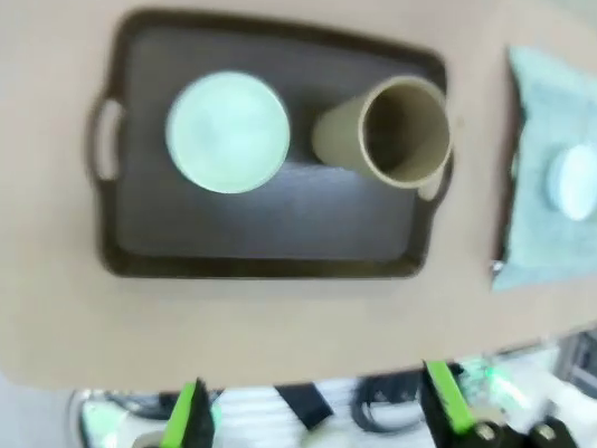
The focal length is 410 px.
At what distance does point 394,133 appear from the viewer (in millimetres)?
402

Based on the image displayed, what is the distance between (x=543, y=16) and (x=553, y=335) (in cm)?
58.1

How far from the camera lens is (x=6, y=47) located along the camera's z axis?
34.6cm

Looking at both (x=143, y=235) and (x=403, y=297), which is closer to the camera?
(x=143, y=235)

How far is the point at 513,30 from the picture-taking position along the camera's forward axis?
0.506m

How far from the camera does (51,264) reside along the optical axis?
1.319 ft

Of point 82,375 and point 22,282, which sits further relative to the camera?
point 82,375

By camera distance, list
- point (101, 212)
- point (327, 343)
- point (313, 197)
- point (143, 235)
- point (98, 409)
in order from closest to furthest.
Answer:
point (101, 212) < point (143, 235) < point (313, 197) < point (327, 343) < point (98, 409)

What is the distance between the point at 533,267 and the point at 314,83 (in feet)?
1.443

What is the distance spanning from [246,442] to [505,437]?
27.00 inches

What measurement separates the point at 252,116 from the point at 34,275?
1.015 ft

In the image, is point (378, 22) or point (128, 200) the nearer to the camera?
point (128, 200)

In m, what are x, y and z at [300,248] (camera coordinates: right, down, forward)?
(0.002, 0.029, 0.475)

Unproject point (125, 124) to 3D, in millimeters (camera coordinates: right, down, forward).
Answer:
(-185, -107, 399)

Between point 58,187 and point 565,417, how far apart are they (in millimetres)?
954

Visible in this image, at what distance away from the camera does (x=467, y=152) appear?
0.518 meters

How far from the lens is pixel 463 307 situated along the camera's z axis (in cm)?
56.7

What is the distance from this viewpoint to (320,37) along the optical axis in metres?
0.424

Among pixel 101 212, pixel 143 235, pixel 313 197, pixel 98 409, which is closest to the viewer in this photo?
pixel 101 212

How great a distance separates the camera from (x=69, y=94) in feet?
1.244

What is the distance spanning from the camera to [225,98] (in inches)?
15.53

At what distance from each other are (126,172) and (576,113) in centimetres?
67.8

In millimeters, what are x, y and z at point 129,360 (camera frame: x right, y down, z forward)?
(-206, 165, 445)
